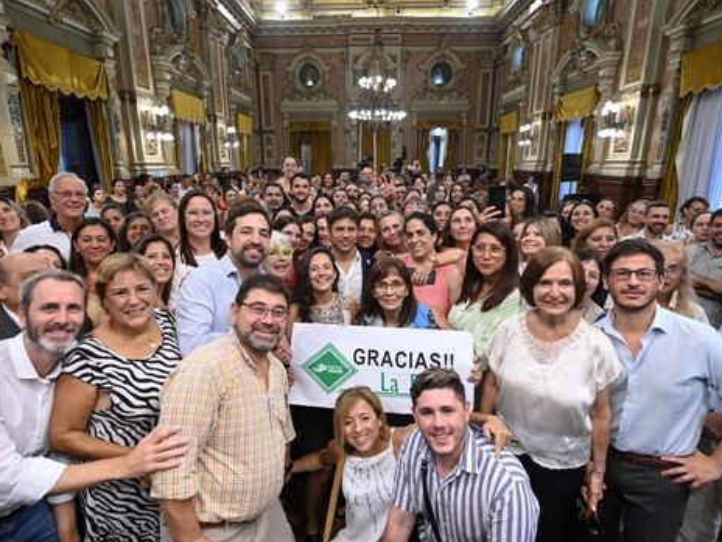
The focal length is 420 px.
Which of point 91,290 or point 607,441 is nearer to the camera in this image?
point 607,441

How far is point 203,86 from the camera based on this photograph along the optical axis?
532 inches

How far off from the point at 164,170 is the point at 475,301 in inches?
411

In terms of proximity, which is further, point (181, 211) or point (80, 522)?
point (181, 211)

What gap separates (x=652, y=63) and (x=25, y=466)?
1187cm

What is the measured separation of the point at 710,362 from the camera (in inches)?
70.0

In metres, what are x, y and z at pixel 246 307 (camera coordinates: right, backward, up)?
(-0.47, -1.71, -0.15)

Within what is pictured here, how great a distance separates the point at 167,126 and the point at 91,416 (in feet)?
35.8

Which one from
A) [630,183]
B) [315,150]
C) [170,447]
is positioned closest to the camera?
[170,447]

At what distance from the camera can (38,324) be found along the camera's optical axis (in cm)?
160

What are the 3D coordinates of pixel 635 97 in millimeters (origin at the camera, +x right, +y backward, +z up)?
(6138, -9594, 3873)

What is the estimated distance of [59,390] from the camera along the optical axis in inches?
66.6

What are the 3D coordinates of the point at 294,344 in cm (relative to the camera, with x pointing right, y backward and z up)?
(-38, -239, -42)

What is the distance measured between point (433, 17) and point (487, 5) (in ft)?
8.09

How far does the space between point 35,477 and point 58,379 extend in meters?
0.37

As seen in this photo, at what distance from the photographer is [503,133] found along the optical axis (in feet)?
63.3

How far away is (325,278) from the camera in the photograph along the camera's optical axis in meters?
2.52

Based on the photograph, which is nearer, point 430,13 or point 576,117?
point 576,117

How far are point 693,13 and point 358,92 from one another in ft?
44.6

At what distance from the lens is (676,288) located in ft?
8.13

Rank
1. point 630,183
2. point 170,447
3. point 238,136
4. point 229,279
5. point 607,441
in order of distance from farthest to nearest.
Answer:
point 238,136
point 630,183
point 229,279
point 607,441
point 170,447

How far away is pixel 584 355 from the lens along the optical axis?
180cm

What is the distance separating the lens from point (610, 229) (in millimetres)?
3315
